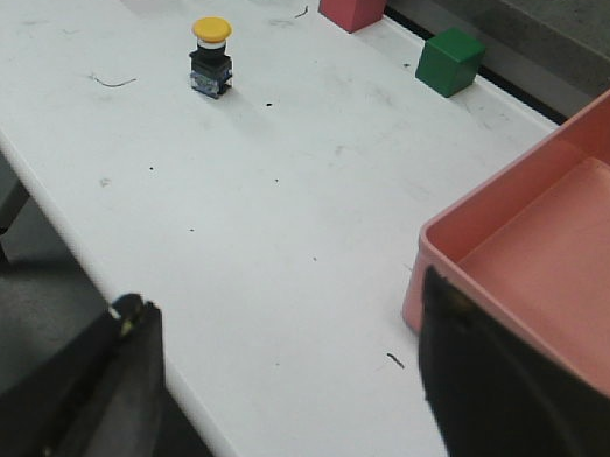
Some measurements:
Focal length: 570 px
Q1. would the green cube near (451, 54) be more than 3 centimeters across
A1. yes

